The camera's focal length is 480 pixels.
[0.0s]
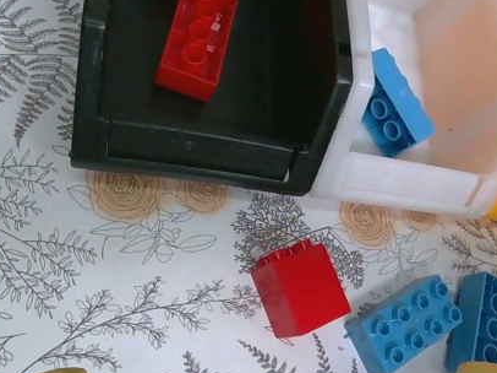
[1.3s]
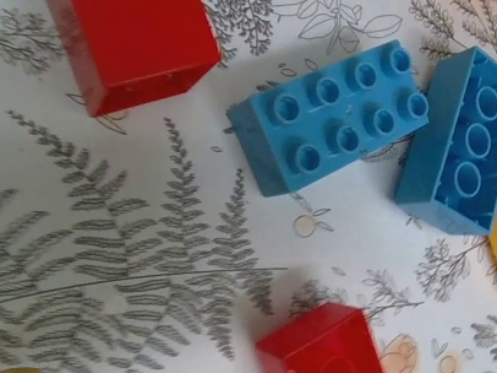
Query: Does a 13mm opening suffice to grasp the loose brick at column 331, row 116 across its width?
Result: no
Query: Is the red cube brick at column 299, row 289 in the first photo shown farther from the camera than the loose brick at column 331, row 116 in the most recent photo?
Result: yes
